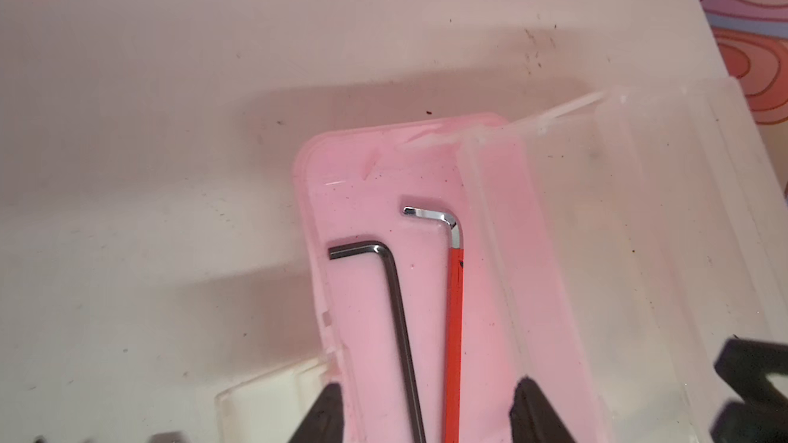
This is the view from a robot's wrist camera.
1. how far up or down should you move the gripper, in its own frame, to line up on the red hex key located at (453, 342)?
14.0 cm down
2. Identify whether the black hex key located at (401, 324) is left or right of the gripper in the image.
Left
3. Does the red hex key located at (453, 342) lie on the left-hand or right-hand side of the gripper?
Right
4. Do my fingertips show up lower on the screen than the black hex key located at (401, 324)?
Yes
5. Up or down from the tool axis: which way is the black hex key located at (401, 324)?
Down
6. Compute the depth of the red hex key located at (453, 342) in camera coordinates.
28.9 cm
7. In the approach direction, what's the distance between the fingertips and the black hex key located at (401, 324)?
14.5 cm
